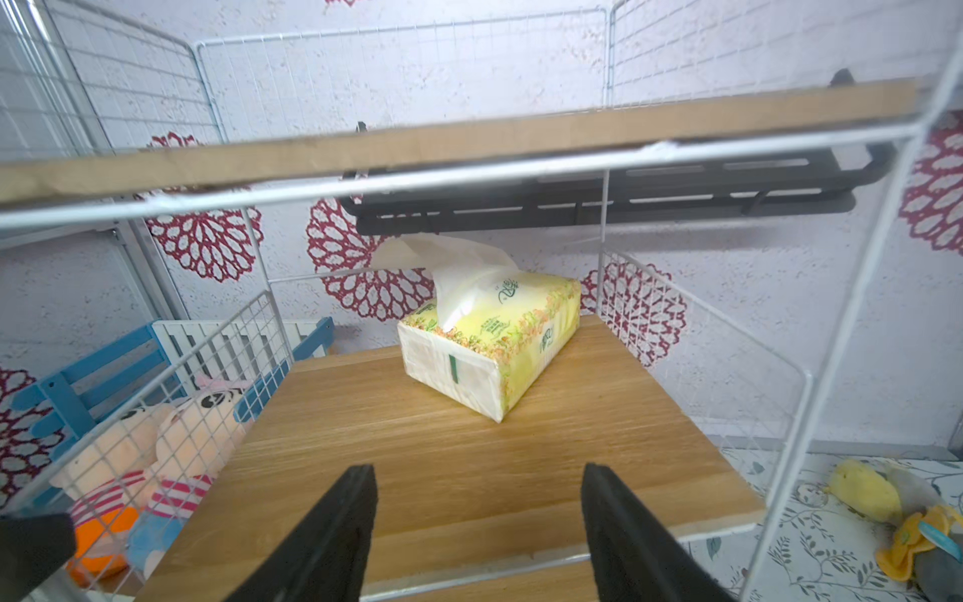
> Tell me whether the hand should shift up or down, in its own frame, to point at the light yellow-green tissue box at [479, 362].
down
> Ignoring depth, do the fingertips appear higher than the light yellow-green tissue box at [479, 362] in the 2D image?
no
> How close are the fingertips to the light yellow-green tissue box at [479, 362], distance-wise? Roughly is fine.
12 centimetres
